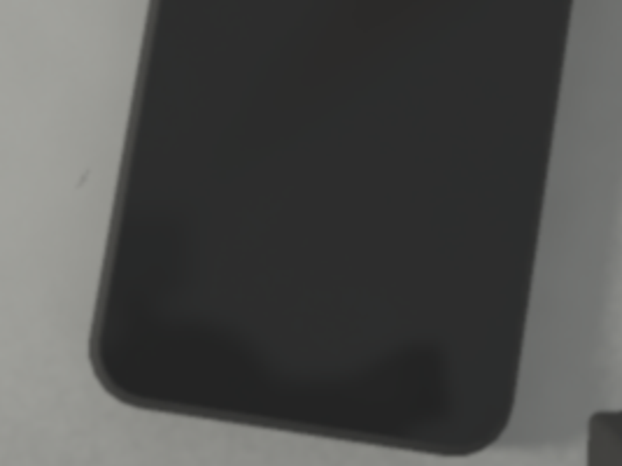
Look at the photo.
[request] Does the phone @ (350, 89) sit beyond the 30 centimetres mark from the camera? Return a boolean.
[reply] false
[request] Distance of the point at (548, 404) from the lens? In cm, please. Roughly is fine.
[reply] 18 centimetres
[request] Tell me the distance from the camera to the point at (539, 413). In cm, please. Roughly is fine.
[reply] 18 centimetres
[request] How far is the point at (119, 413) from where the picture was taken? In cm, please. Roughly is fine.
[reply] 16 centimetres
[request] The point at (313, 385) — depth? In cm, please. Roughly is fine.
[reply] 16 centimetres
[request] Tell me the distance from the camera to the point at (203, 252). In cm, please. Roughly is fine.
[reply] 16 centimetres
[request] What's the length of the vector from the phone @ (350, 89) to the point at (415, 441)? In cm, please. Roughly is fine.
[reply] 6 centimetres
